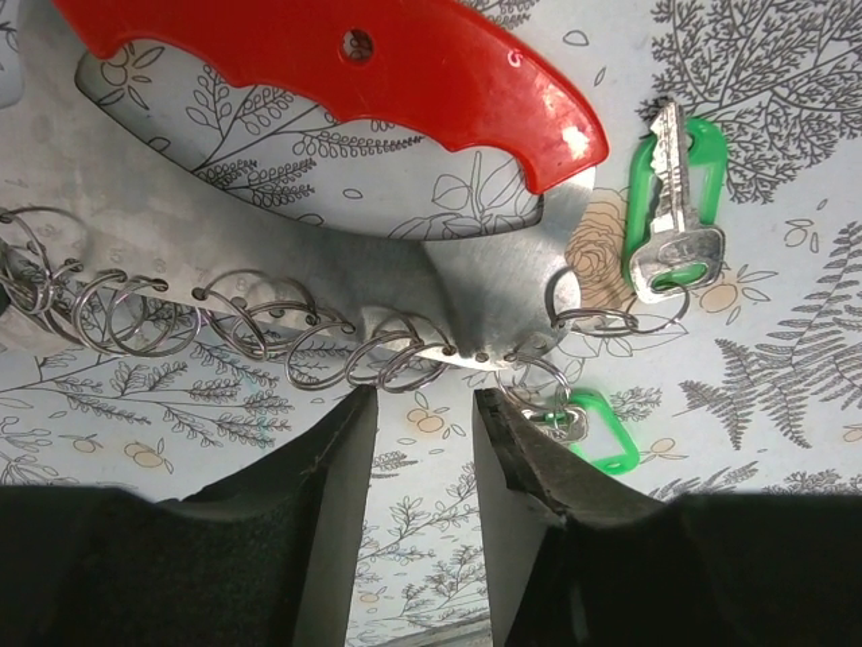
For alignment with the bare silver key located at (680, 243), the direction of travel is right.
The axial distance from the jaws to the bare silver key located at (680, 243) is two centimetres.
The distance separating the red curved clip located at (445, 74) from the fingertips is eight centimetres.
